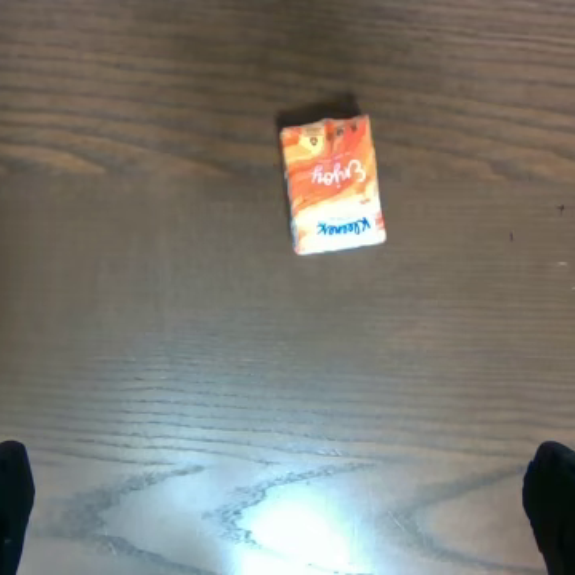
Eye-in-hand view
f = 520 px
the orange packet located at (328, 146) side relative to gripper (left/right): Right
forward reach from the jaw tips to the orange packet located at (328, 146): 22.9 cm
